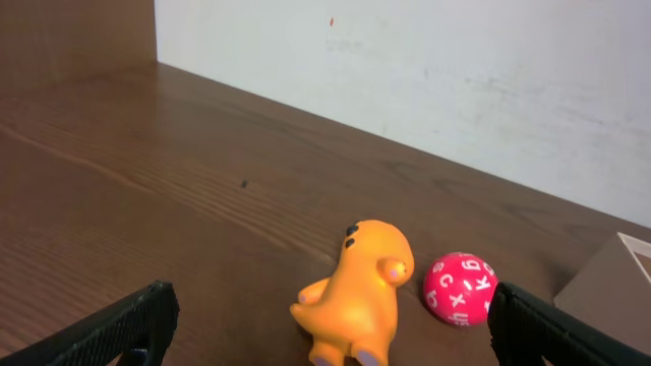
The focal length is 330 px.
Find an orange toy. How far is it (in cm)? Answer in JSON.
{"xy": [347, 309], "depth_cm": 22.2}
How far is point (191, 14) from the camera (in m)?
0.61
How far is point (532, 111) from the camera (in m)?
0.52
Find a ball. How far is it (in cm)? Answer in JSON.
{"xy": [462, 281], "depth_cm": 28.2}
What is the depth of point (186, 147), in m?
0.45
